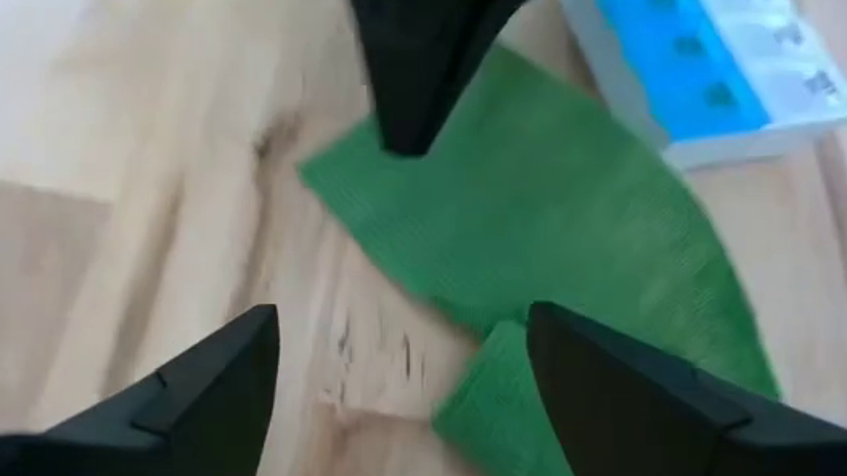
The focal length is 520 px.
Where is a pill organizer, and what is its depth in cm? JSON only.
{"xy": [716, 71], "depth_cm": 20.8}
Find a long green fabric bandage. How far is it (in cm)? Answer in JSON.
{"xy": [540, 211], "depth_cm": 20.6}
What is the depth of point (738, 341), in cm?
19.1
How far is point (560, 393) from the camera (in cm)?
9.2
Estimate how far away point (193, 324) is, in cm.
18.1
